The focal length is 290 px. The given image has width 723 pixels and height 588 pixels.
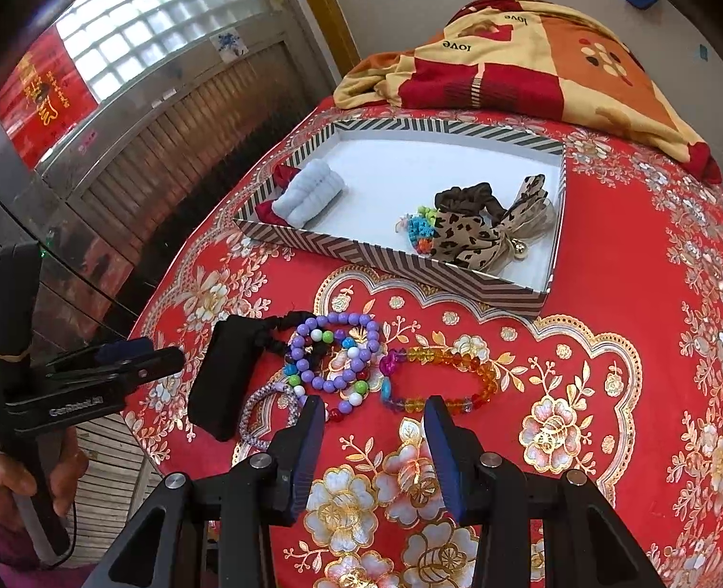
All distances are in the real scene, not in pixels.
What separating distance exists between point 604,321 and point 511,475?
0.183m

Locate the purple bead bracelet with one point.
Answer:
(336, 358)

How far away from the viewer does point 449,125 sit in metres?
0.319

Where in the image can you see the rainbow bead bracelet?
(443, 367)

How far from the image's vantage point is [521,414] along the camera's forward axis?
0.159m

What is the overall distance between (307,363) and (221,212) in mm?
338

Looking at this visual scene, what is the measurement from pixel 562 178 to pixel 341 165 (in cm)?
27.5

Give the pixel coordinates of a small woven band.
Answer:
(271,406)

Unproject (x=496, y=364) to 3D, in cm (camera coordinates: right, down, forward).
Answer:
(9.2, 4.6, 18.3)

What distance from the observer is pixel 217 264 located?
346mm

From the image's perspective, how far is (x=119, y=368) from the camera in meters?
0.123

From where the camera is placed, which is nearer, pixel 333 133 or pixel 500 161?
pixel 500 161

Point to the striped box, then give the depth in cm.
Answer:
(510, 287), 17.3 cm

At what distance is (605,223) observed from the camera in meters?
0.215

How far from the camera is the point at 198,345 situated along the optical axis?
0.919 feet

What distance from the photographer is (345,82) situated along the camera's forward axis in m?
0.506

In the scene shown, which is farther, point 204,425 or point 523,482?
point 204,425

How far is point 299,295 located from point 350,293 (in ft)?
0.166

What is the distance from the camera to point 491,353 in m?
0.188

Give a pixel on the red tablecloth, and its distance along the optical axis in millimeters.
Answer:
(606, 420), 133 millimeters

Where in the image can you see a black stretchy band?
(284, 324)

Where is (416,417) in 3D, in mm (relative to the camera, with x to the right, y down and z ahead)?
(37, 81, 180)

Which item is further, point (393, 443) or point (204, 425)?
point (204, 425)
